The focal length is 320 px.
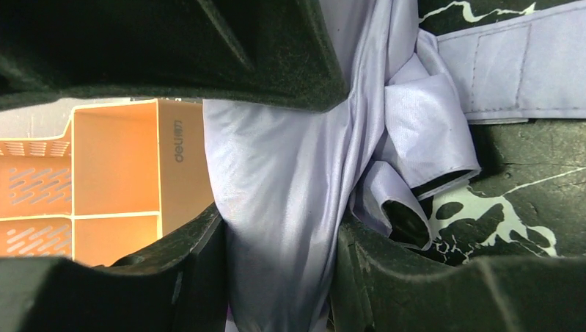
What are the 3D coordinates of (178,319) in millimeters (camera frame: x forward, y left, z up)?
(68, 25, -33)

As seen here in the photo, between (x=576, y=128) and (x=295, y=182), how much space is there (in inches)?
3.12

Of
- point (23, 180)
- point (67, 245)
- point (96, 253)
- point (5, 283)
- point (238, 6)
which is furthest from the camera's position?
point (67, 245)

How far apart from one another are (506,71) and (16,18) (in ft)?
0.407

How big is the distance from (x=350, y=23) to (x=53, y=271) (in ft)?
0.330

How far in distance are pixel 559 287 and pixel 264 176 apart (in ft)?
0.270

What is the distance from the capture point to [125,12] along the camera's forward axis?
6.9cm

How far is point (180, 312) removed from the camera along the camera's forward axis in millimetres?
69

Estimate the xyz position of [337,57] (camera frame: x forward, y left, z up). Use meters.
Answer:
(0.100, -0.014, 0.034)

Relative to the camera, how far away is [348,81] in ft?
0.353

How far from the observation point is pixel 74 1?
0.063 meters

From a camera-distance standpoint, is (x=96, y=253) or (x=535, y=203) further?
(x=96, y=253)

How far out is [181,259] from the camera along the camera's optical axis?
0.073m

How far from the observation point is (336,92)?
0.104 m

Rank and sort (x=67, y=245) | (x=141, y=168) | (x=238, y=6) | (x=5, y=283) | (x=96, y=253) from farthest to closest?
(x=67, y=245), (x=141, y=168), (x=96, y=253), (x=238, y=6), (x=5, y=283)

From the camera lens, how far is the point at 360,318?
8.0cm

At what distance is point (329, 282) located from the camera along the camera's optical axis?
115 mm

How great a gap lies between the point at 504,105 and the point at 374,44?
0.044m

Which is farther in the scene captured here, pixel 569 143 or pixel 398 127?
pixel 398 127

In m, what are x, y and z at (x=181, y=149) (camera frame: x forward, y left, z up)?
(0.231, 0.082, 0.012)

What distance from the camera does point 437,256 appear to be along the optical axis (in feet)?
0.373

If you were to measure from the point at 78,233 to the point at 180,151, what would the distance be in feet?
0.331

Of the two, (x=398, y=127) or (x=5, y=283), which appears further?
(x=398, y=127)
